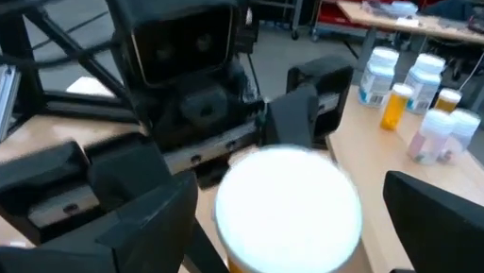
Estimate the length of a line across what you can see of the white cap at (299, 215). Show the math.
Physical size: about 4.5 cm
Opposite edges: (216, 215), (360, 215)
Apparent size = 360 - 216 = 144 px
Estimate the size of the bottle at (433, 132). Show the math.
Physical size: about 6.7 cm
Opposite edges: (417, 162), (445, 112)
Apparent size = sqrt((445 - 417)^2 + (162 - 112)^2) = 57 px
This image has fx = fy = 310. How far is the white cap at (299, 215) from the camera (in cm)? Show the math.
Distance = focal length * physical size / apparent size = 310 * 4.5 / 144 = 9.7 cm
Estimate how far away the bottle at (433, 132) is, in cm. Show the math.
Distance = focal length * physical size / apparent size = 310 * 6.7 / 57 = 36.4 cm
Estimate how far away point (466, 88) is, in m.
3.052
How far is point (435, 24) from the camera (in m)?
2.453
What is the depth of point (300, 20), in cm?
424.0
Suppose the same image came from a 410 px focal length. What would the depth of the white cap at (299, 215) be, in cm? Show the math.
Distance = focal length * physical size / apparent size = 410 * 4.5 / 144 = 12.8 cm
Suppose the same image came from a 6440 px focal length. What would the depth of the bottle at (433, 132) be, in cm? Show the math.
Distance = focal length * physical size / apparent size = 6440 * 6.7 / 57 = 757.0 cm
